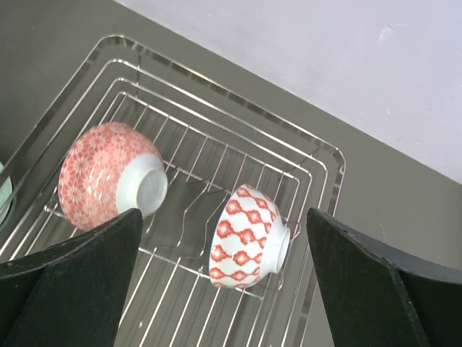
What is the projected distance from the fingertips to the red-patterned bowl at (112, 173) along the approach direction? Tell me briefly.
Approx. 8.1 centimeters.
If the hand keeps moving straight where it points, how far until the fingertips are level with the red-and-white flower-pattern bowl at (250, 240)? Answer in a sentence.
The red-and-white flower-pattern bowl at (250, 240) is 4.4 centimeters ahead.
how much do we shift the wrist sideways to center the fingers on the red-and-white flower-pattern bowl at (250, 240)
Tell me briefly.
2.2 centimeters right.
Tell me the sideways offset of the red-patterned bowl at (112, 173) relative to the end effector. Tell me briefly.
10.0 centimeters left, more or less.
how far do the fingers have to go forward to get to the dish rack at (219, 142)
Tell me briefly.
22.4 centimeters from the fingertips.
